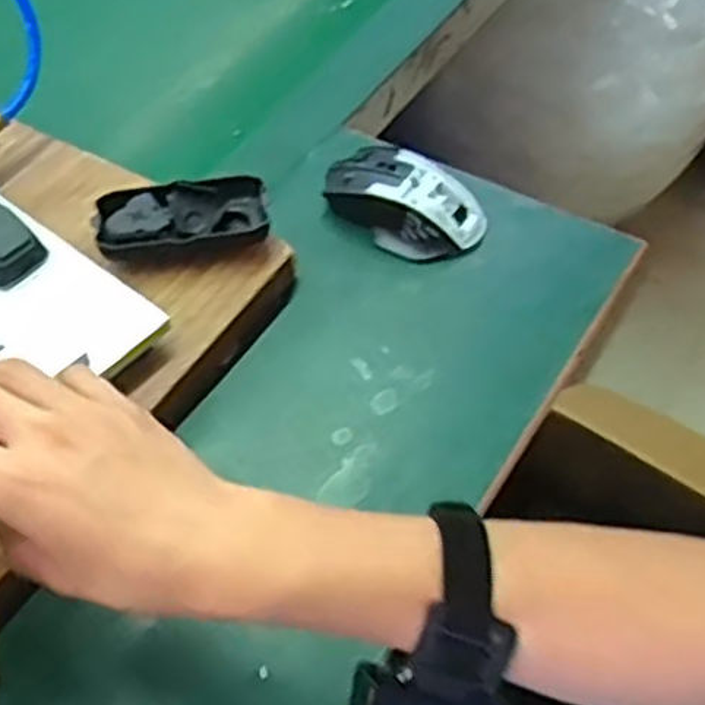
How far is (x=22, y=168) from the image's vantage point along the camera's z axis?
66.4 cm

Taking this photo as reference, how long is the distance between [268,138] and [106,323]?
23.7 cm

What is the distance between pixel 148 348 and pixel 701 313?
4.484 feet

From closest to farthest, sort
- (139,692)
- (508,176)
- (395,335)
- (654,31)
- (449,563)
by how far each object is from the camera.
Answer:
(449,563) < (139,692) < (395,335) < (654,31) < (508,176)

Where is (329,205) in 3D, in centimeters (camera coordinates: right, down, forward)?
(-1.6, -10.3, 66.7)

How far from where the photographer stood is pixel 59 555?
38.0 cm

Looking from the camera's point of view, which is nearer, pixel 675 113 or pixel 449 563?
pixel 449 563

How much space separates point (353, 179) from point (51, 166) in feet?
0.698

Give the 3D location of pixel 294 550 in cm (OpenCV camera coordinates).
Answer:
(-2.3, 7.8, 37.5)

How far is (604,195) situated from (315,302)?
2.508 ft

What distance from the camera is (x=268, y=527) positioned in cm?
38.2

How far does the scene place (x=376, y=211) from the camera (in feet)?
2.124

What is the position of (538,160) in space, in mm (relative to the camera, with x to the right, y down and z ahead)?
(244, -252, 1263)

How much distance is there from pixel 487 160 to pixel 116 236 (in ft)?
2.529

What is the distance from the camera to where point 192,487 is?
38.9cm

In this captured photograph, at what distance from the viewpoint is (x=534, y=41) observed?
45.93 inches

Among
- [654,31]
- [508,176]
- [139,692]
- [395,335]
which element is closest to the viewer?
[139,692]

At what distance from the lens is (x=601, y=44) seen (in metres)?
1.151

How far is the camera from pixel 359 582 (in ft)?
1.217

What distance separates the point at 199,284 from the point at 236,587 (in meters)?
0.267

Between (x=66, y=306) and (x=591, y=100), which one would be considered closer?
(x=66, y=306)

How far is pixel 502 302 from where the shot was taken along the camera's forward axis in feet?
2.113

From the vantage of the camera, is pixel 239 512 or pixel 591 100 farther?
pixel 591 100
